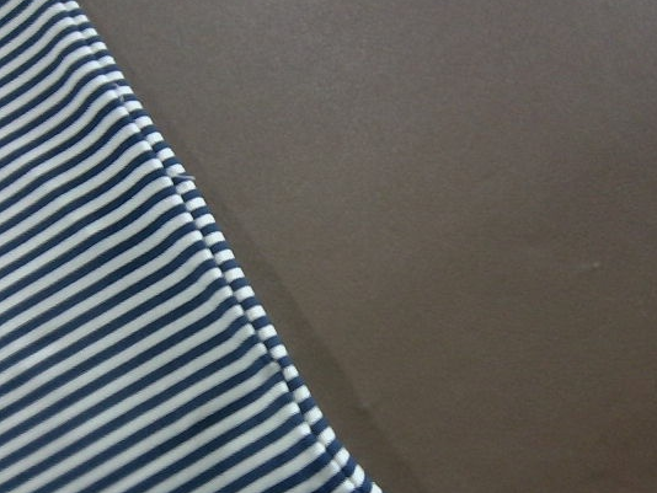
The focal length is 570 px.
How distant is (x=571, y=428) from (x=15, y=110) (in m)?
0.195

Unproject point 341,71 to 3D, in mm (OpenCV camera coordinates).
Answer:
(4, -54, 179)

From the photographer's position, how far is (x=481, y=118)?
170mm

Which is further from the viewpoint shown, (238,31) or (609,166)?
(238,31)

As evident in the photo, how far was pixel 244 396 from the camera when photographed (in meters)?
0.160

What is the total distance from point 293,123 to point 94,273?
0.247 feet

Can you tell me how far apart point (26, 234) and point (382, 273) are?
0.110 meters

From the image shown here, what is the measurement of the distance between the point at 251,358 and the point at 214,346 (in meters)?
0.012

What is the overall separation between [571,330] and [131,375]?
0.125 metres

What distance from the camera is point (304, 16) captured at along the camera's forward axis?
0.604 feet

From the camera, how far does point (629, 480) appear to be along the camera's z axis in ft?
0.477

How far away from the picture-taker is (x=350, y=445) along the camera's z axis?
156mm

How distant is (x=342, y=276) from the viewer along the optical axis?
16.6 centimetres

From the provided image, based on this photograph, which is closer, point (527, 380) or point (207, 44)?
point (527, 380)

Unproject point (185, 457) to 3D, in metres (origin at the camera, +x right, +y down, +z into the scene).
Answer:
(-0.040, 0.059, 0.158)

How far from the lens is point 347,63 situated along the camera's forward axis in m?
0.179

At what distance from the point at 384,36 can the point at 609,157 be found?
7.8 centimetres

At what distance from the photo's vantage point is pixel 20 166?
0.184m

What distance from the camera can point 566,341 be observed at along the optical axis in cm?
15.4

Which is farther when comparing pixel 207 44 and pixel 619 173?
pixel 207 44

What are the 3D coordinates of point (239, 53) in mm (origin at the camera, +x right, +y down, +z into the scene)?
(-28, -62, 184)
